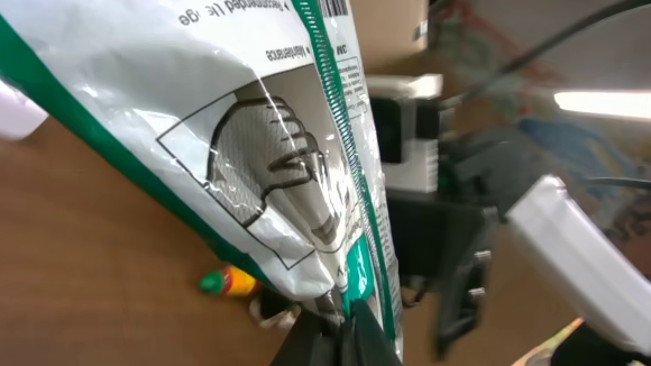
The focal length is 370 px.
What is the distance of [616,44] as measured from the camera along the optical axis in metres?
1.96

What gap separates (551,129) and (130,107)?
7.980 ft

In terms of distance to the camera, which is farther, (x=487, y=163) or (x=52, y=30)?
(x=487, y=163)

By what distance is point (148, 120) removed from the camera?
6.3cm

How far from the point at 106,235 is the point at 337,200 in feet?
1.69

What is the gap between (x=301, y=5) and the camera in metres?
0.09

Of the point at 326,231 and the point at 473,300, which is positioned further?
the point at 473,300

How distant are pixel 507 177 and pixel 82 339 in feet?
1.39

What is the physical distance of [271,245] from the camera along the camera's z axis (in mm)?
74

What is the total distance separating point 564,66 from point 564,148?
531 millimetres

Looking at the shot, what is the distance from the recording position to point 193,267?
65.3 centimetres

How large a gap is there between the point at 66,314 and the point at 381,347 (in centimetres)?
41.5

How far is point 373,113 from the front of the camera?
19.8cm

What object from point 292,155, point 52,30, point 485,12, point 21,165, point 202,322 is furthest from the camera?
point 485,12

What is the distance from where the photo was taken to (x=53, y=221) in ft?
1.41

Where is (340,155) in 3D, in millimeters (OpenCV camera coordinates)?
(4, -7, 98)

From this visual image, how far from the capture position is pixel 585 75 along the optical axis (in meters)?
2.06

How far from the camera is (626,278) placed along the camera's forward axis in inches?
11.52

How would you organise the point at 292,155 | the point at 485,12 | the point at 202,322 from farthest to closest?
the point at 485,12 → the point at 202,322 → the point at 292,155

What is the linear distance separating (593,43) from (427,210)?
2.52 m

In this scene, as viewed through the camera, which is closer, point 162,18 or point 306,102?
point 162,18

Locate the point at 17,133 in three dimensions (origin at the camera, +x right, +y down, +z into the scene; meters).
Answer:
(-0.373, -0.060, 0.451)

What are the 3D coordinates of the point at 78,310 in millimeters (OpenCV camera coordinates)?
(-257, 132, 381)
